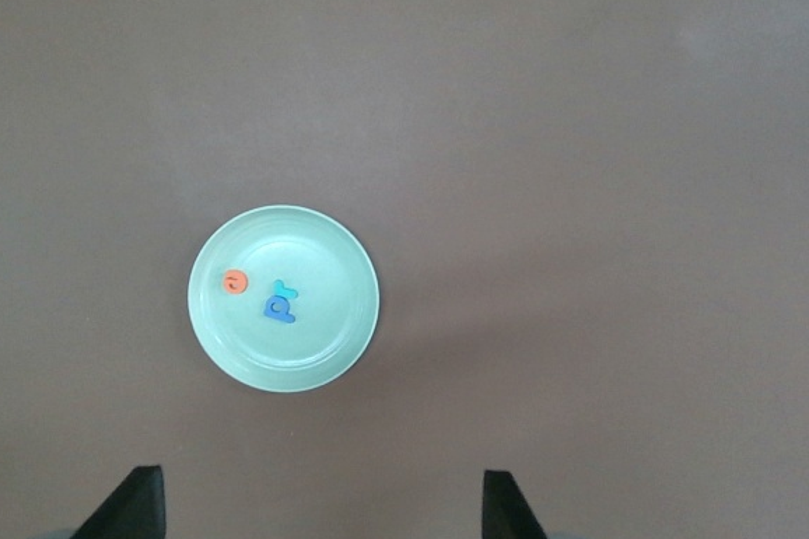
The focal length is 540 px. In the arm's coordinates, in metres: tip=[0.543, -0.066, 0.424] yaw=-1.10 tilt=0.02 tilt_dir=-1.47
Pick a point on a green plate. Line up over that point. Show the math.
Green plate: pixel (284, 291)
Going straight down, the gripper lands at: (345, 293)
Error right in the image ≈ -0.066 m
Error up in the image ≈ 0.003 m
Image right, in the arm's axes = (cos(yaw), sin(yaw)) = (cos(-1.10), sin(-1.10)) = (0.454, -0.891)
Image up, in the arm's axes = (-sin(yaw), cos(yaw)) = (0.891, 0.454)
Move = error right · image right + error up · image up = -0.066 · (0.454, -0.891) + 0.003 · (0.891, 0.454) = (-0.027, 0.060) m
Target = tip + move = (0.543, -0.066) + (-0.027, 0.060) = (0.516, -0.006) m
Length of the move = √((-0.027)² + 0.060²) = 0.066 m
Already lined up (within 0.02 m)? 0.066 ≥ 0.02, so no
